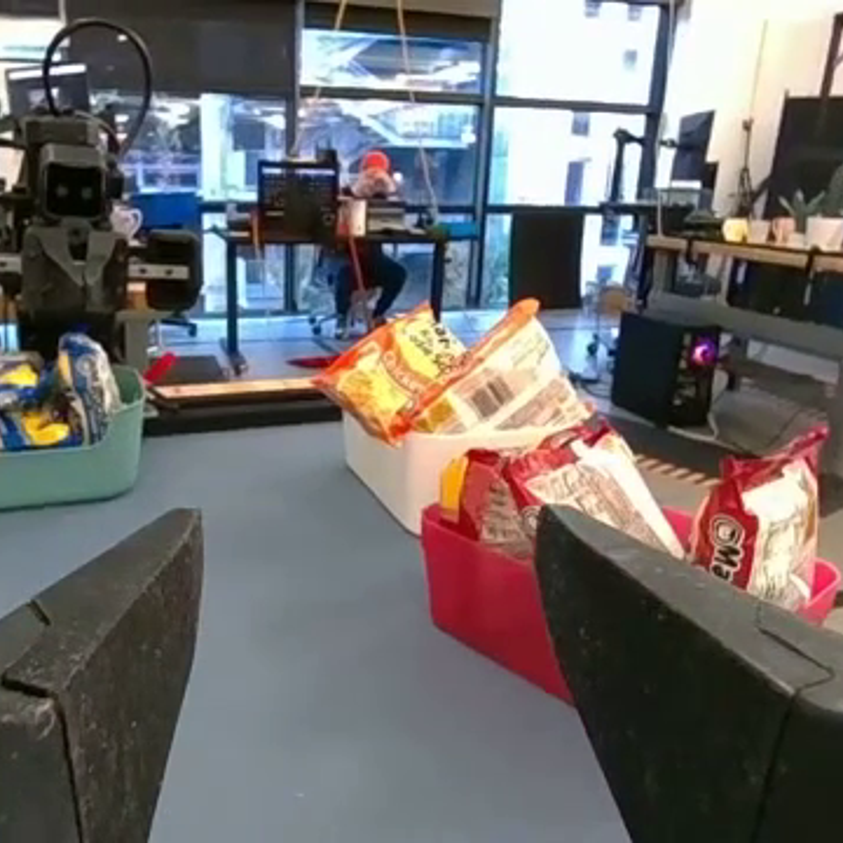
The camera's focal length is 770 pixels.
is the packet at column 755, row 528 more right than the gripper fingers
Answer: Yes
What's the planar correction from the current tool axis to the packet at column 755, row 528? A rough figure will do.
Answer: Shift 6 in to the right and 4 in down.
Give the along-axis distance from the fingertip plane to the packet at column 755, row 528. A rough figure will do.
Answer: Roughly 7 in ahead of the tips.
